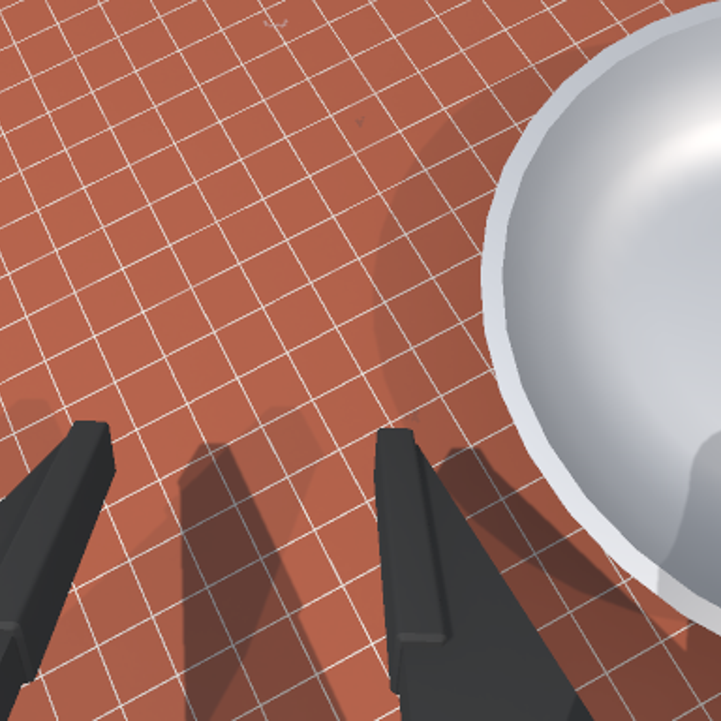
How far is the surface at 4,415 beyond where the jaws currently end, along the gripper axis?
Something like 2.2 cm.
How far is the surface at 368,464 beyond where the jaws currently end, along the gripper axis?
Something like 1.4 cm.
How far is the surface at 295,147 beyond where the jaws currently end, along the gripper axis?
Something like 5.7 cm.
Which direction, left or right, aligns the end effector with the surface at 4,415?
Left, that's it.
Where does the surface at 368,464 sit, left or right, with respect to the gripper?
My answer: right.
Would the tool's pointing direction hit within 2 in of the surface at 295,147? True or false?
True.
